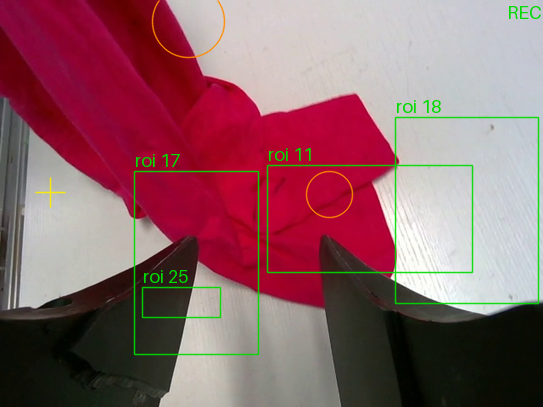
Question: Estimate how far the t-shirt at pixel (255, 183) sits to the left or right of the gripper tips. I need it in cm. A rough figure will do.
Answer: Left 1 centimetre.

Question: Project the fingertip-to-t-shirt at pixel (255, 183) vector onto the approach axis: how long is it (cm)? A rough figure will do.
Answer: 15 centimetres.

